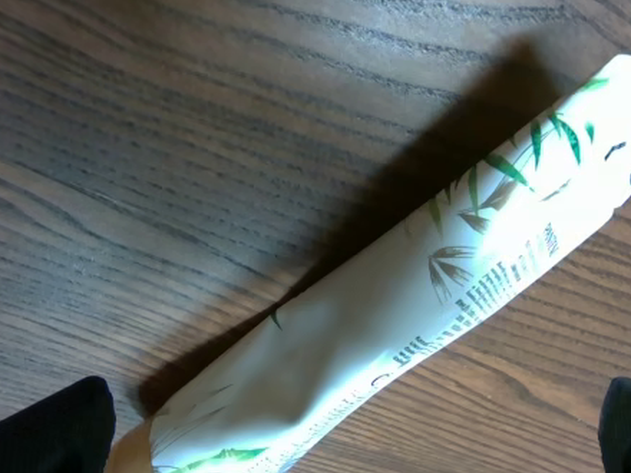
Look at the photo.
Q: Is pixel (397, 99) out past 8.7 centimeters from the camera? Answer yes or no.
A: yes
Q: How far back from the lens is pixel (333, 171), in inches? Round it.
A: Roughly 6 inches.
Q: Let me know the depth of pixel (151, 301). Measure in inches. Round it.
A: Approximately 7 inches.
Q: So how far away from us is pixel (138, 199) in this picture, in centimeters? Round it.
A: It's 15 centimeters away.
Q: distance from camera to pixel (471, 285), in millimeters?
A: 125 millimeters from the camera.
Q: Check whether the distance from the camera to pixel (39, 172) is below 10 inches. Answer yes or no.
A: yes
